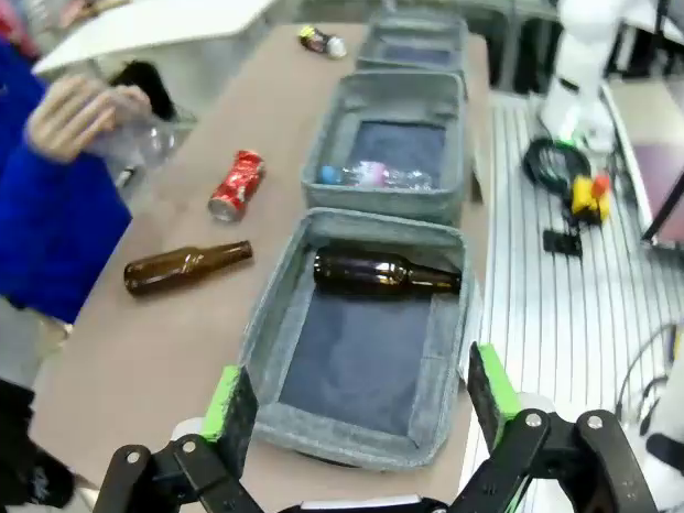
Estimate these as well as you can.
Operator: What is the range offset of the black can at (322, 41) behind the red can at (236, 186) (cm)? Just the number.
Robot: 25.7
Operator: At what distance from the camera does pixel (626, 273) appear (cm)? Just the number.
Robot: 64.9
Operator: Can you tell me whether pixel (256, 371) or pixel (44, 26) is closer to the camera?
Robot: pixel (256, 371)
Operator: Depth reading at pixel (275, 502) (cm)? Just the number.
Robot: 38.5
